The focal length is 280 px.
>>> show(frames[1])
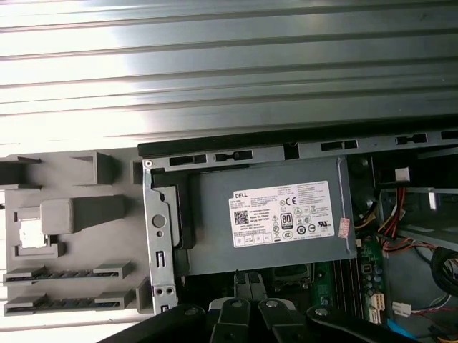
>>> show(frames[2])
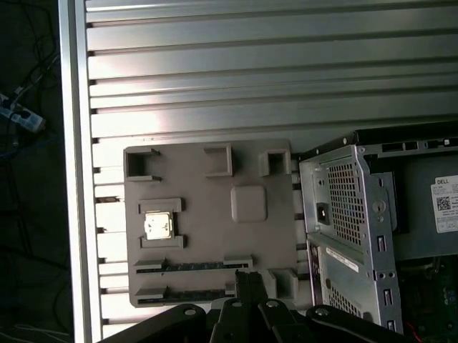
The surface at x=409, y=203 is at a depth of 216 millimeters.
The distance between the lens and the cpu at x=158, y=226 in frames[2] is 352 millimeters.
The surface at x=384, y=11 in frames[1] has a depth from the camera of 386 millimeters.
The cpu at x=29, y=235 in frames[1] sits 351 millimeters from the camera.
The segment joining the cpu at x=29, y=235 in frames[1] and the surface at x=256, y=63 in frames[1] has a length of 367 millimeters.
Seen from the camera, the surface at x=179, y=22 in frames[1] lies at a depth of 382 millimeters.
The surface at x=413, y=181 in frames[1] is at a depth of 218 millimeters.
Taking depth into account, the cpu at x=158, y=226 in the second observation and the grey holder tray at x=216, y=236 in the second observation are 74 millimeters apart.
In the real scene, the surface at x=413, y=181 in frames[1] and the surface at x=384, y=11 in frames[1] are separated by 294 millimeters, point to point.
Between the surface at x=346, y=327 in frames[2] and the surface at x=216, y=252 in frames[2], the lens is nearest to the surface at x=346, y=327 in frames[2].
